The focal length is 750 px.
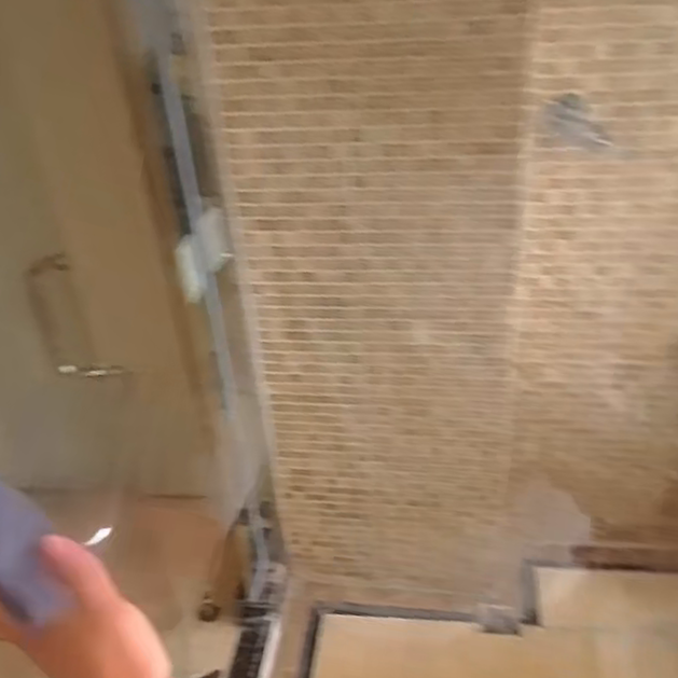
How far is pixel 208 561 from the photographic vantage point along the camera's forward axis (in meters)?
1.700

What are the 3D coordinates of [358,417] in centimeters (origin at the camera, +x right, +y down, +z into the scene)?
(4.2, 16.9, 157.9)

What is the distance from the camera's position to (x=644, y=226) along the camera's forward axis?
1.475 meters

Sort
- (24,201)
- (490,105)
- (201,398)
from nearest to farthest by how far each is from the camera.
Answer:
(490,105), (24,201), (201,398)

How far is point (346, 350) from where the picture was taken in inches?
59.19

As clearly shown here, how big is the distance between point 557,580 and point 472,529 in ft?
0.719

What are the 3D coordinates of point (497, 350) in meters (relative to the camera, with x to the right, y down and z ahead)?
(0.306, 0.025, 1.436)

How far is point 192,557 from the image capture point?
5.554 feet

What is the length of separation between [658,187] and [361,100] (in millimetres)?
610

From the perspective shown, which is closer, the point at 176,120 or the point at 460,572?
the point at 176,120

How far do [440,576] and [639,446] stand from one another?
0.539 m

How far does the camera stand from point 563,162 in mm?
1416

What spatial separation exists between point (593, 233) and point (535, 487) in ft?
2.012

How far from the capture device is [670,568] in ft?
5.407

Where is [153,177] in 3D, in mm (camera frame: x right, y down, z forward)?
(-324, -281, 1337)

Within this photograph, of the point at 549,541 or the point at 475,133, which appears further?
the point at 549,541

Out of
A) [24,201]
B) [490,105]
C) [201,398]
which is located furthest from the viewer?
[201,398]

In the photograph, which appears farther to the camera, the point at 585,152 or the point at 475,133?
the point at 585,152

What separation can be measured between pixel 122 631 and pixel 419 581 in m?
1.393

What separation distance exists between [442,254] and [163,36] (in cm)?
58.7

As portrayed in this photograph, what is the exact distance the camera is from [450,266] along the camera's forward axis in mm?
1378

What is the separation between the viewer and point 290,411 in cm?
159.1

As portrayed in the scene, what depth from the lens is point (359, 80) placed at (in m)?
1.242
